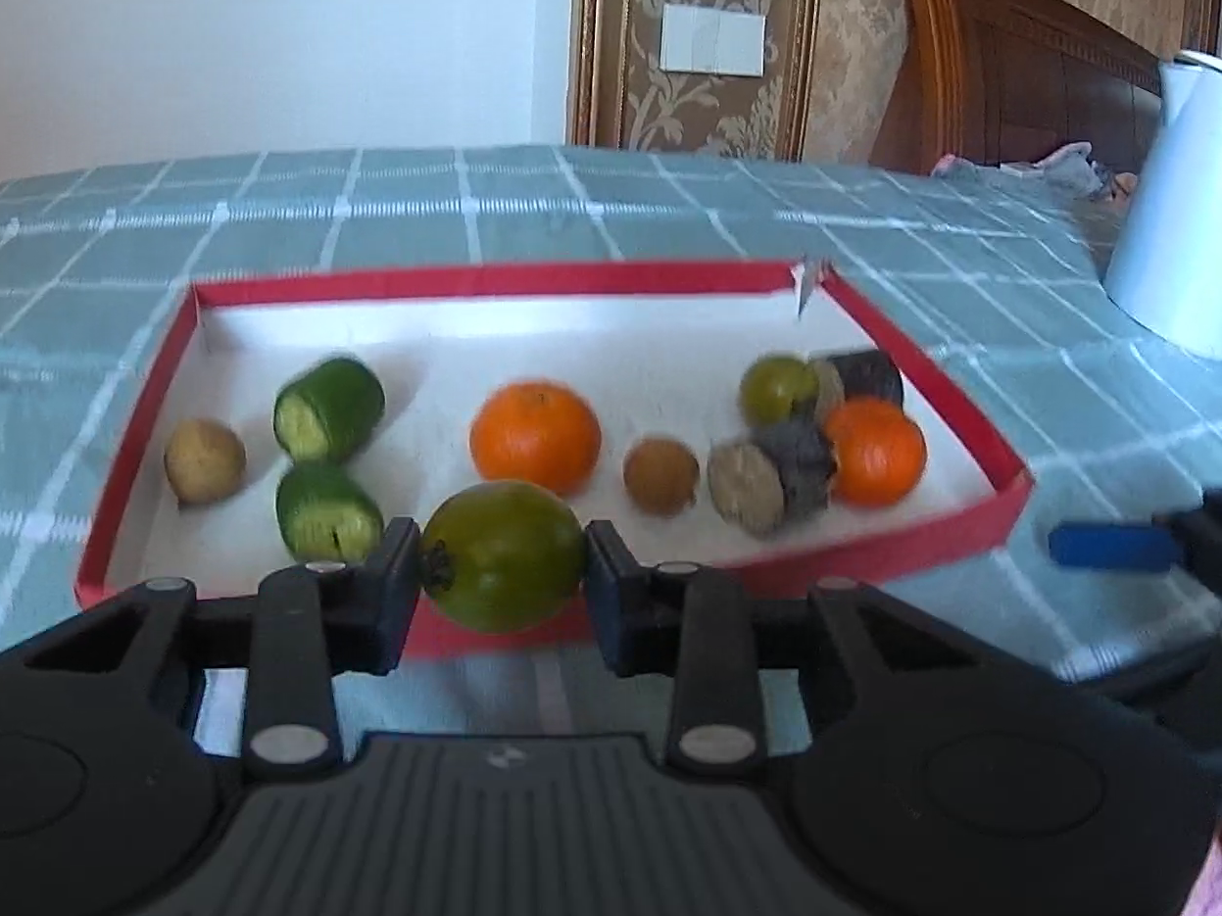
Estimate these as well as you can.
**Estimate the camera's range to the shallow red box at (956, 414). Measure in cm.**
approx. 25.7 cm

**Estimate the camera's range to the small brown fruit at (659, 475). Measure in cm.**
approx. 23.6 cm

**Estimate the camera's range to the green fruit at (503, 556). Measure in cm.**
approx. 13.6 cm

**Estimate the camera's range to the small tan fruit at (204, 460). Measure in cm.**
approx. 22.2 cm

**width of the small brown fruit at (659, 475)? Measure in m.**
approx. 0.027 m

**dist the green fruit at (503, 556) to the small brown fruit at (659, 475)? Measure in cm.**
approx. 11.3 cm

